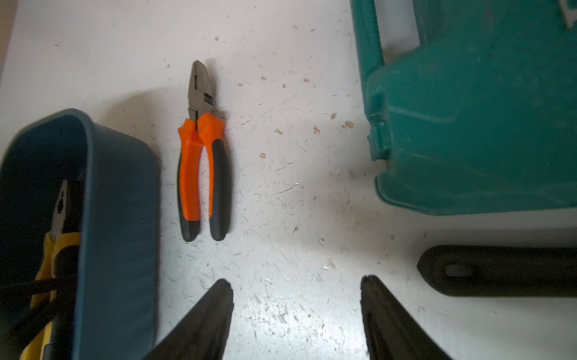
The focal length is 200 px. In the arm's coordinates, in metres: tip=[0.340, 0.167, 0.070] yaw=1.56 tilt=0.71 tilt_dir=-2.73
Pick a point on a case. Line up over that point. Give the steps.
Case: pixel (468, 124)
Spot straight below the gripper: (326, 264)
Gap right in the image: about 0.073 m
Gap up in the image: about 0.072 m
Image right, in the arm's axes = (cos(yaw), sin(yaw)) = (cos(1.56), sin(1.56)) = (0.011, 1.000)
Image up, in the arm's axes = (-sin(yaw), cos(yaw)) = (-1.000, 0.011)
Move = gap right * image right + gap up * image up = 0.073 * (0.011, 1.000) + 0.072 * (-1.000, 0.011) = (-0.071, 0.074) m
Goal = tip + move = (0.340, 0.167) + (-0.071, 0.074) = (0.269, 0.241) m
Length of the move = sqrt((-0.071)^2 + 0.074^2) = 0.103 m
Lined up to begin with (within 0.02 m)? 0.103 >= 0.02, so no
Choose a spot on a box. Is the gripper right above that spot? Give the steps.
Box: pixel (118, 218)
Spot straight below the gripper: (326, 264)
Gap right in the image: about -0.172 m
Gap up in the image: about 0.030 m
Image right, in the arm's axes = (cos(yaw), sin(yaw)) = (cos(1.56), sin(1.56)) = (0.011, 1.000)
Image up, in the arm's axes = (-sin(yaw), cos(yaw)) = (-1.000, 0.011)
Move = gap right * image right + gap up * image up = -0.172 * (0.011, 1.000) + 0.030 * (-1.000, 0.011) = (-0.032, -0.172) m
Goal = tip + move = (0.340, 0.167) + (-0.032, -0.172) = (0.308, -0.005) m
Length of the move = sqrt((-0.032)^2 + (-0.172)^2) = 0.175 m
Lined up (within 0.02 m)? 0.175 >= 0.02, so no
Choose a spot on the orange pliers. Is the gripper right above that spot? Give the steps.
Orange pliers: pixel (199, 133)
Spot straight below the gripper: (326, 264)
Gap right in the image: about -0.108 m
Gap up in the image: about 0.101 m
Image right, in the arm's axes = (cos(yaw), sin(yaw)) = (cos(1.56), sin(1.56)) = (0.011, 1.000)
Image up, in the arm's axes = (-sin(yaw), cos(yaw)) = (-1.000, 0.011)
Move = gap right * image right + gap up * image up = -0.108 * (0.011, 1.000) + 0.101 * (-1.000, 0.011) = (-0.102, -0.107) m
Goal = tip + move = (0.340, 0.167) + (-0.102, -0.107) = (0.238, 0.060) m
Length of the move = sqrt((-0.102)^2 + (-0.107)^2) = 0.148 m
Lined up (within 0.02 m)? 0.148 >= 0.02, so no
